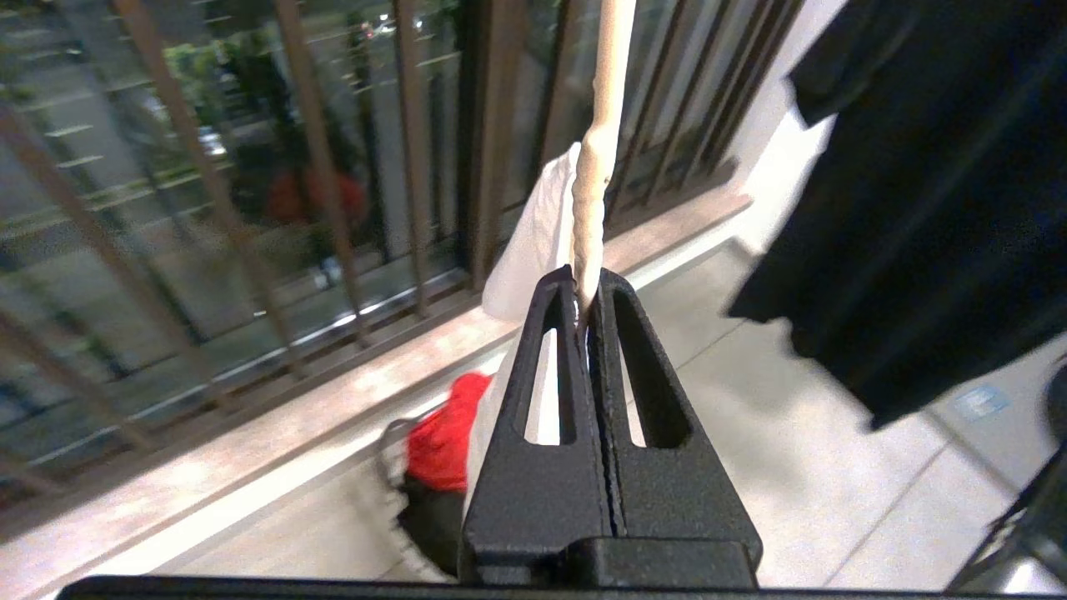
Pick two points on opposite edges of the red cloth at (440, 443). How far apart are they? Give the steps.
True span ~ 19.1 cm
Edge pixels: (431, 487), (455, 382)
Apparent span = sqrt((455 - 431)**2 + (487 - 382)**2) = 108 px
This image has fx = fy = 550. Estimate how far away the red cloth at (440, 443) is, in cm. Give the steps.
Depth = focal length * true span / apparent span = 550 * 19.1 / 108 = 97.3 cm
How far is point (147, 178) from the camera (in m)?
0.62
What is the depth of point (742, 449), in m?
1.44
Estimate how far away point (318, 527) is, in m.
1.18
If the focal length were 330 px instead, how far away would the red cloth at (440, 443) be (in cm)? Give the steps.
Depth = focal length * true span / apparent span = 330 * 19.1 / 108 = 58.4 cm
